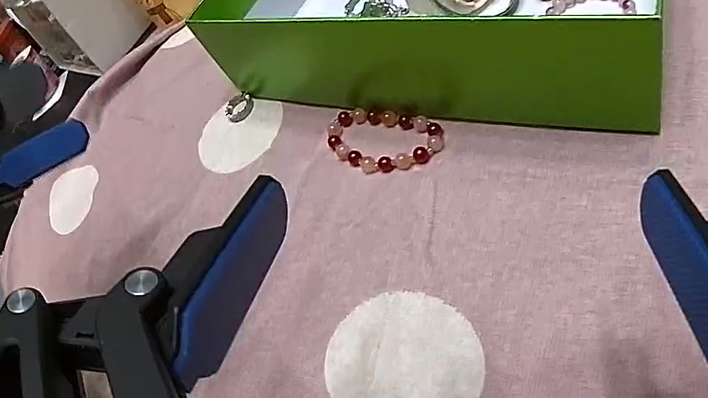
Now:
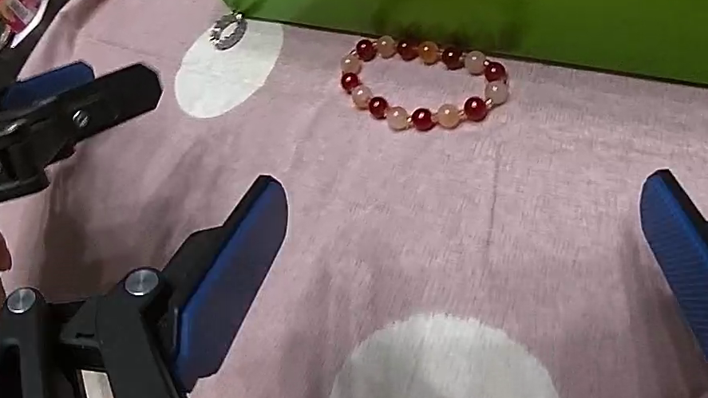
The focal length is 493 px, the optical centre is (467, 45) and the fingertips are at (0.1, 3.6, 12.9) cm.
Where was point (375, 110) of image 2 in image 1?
[352, 160]
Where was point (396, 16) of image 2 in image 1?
[365, 94]
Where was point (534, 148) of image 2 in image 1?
[460, 180]
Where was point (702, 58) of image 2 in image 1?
[577, 111]
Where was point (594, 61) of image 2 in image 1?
[503, 117]
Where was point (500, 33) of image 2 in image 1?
[437, 103]
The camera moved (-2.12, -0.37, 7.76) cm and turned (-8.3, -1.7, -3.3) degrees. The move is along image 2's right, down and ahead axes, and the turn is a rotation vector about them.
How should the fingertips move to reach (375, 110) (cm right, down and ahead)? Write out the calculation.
In image 1: (352, 160)
Lens distortion: too large to triangulate
Depth ≈ 18.1 cm
Right of the camera = (x - centre x) × depth / focal length = (375 - 467) × 18.1 / 493 = -3.4 cm
Down from the camera = (y - centre y) × depth / focal length = (110 - 45) × 18.1 / 493 = 2.4 cm
Offset = (right, down, depth) - fingertips = (-3.4, 2.4, 18.1) - (0.1, 3.6, 12.9) = (-3.5, -1.2, 5.2) cm
Between the fingers? no
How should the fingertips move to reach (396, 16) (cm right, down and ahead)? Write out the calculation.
In image 1: (365, 94)
Lens distortion: too large to triangulate
Depth ≈ 18.9 cm
Right of the camera = (x - centre x) × depth / focal length = (396 - 467) × 18.9 / 493 = -2.7 cm
Down from the camera = (y - centre y) × depth / focal length = (16 - 45) × 18.9 / 493 = -1.1 cm
Offset = (right, down, depth) - fingertips = (-2.7, -1.1, 18.9) - (0.1, 3.6, 12.9) = (-2.8, -4.7, 6.0) cm
Between the fingers? no
